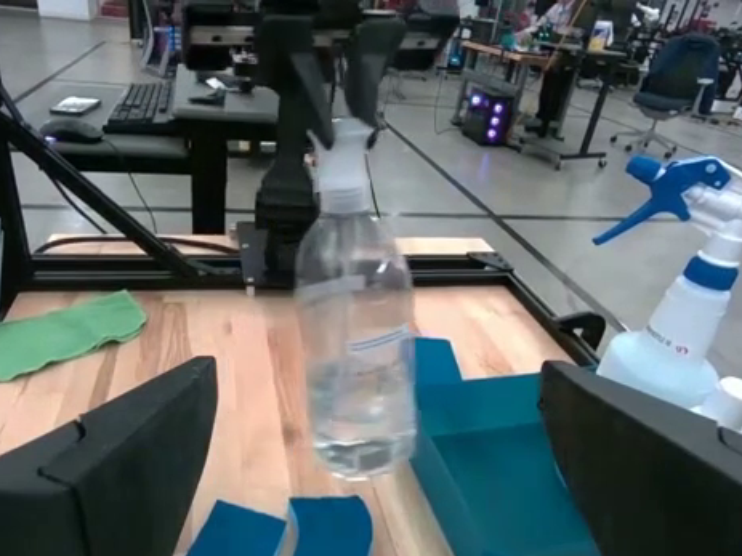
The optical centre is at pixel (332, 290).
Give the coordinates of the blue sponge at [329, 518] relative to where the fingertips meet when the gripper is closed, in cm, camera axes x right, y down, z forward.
-1.3, 17.7, 33.4
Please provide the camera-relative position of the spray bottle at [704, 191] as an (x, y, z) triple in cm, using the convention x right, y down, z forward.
27.0, -7.0, 37.6
